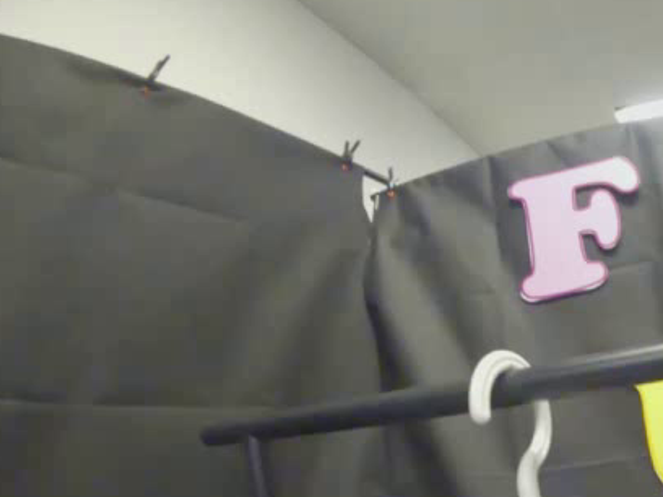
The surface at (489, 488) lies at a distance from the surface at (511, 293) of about 17.3 inches.
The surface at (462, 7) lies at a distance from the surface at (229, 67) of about 42.9 inches.
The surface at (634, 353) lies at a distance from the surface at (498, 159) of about 44.1 inches.
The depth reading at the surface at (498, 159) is 48.3 inches.
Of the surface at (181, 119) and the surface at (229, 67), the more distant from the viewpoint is the surface at (229, 67).
